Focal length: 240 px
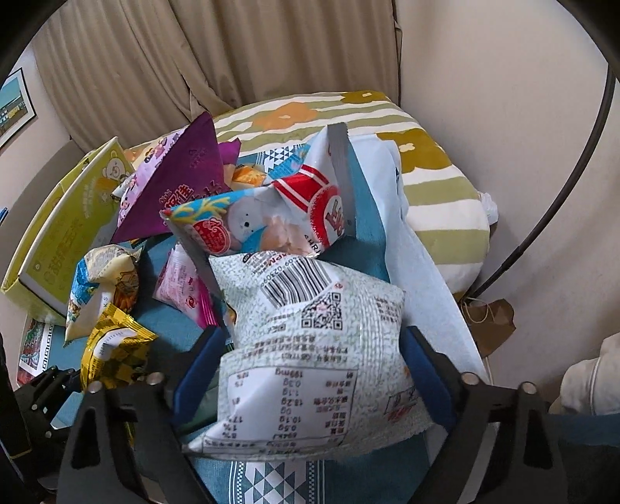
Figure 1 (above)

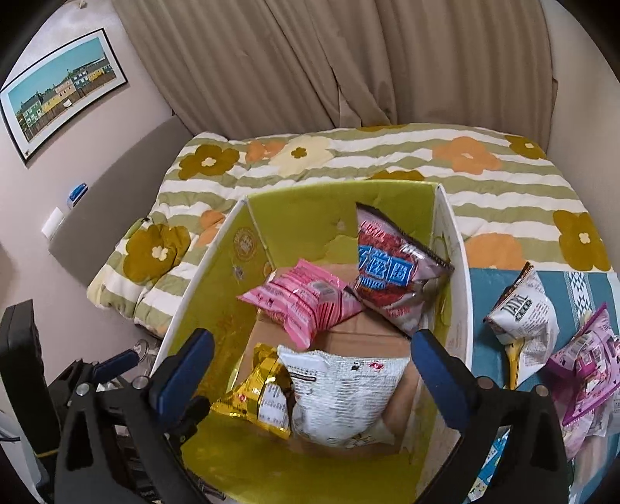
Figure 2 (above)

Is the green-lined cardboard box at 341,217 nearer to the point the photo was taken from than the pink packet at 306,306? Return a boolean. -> false
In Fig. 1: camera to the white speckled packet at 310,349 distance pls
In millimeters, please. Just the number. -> 73
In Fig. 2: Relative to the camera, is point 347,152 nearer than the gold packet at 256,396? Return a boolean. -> false
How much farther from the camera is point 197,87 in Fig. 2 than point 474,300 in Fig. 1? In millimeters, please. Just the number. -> 437
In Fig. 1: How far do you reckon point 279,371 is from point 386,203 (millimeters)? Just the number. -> 206
